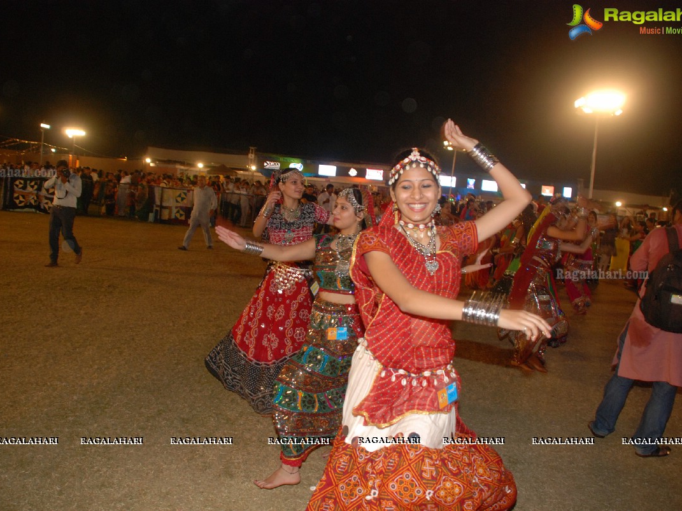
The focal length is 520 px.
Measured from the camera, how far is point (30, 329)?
18.8ft

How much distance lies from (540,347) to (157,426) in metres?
4.37

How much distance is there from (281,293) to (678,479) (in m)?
3.23

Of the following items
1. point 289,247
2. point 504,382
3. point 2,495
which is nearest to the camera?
point 2,495

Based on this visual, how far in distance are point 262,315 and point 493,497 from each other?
8.49ft

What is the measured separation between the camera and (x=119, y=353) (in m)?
5.27

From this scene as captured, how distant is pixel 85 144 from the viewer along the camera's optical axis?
4898cm

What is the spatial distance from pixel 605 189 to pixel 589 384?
166ft

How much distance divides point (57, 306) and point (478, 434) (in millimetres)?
5517

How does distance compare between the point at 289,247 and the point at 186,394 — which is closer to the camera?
the point at 289,247

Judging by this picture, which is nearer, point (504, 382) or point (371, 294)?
point (371, 294)

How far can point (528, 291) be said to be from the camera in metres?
6.58

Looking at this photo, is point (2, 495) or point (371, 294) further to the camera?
point (2, 495)

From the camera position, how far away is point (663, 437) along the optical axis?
4.37 metres

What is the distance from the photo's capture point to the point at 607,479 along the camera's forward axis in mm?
3648

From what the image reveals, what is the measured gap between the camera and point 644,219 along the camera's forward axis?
703 inches

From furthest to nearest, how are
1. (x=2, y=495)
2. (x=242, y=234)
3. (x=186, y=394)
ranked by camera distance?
(x=242, y=234), (x=186, y=394), (x=2, y=495)

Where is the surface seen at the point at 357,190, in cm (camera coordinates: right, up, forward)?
(11, 45, 362)

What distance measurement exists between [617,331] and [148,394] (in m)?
7.36

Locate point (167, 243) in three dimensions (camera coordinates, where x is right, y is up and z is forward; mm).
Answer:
(-4614, 321, 13868)

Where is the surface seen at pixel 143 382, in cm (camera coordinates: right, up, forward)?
(-174, -112, 459)

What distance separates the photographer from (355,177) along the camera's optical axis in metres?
47.2

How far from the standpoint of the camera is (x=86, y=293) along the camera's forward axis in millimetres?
7599
